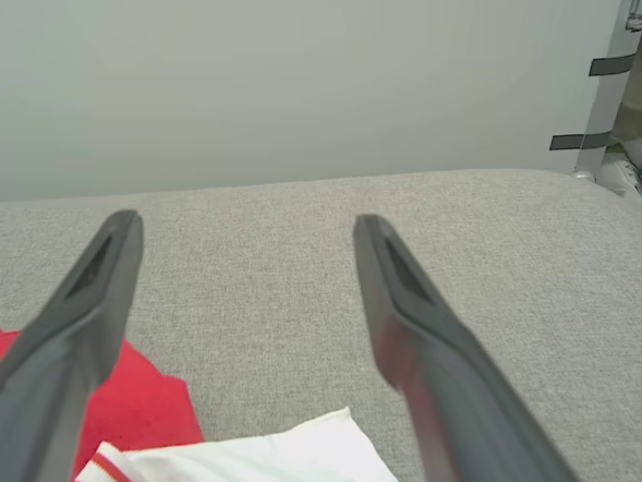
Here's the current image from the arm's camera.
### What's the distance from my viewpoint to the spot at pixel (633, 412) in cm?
30.0 centimeters

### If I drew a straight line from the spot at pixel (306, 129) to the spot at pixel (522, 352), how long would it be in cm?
39.4 centimeters

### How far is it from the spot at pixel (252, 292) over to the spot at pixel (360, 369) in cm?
8.5 centimeters

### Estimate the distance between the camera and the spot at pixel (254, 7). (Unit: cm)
54.6 centimeters

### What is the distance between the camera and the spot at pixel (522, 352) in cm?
32.5 centimeters

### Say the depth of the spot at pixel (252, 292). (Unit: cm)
35.0 centimeters

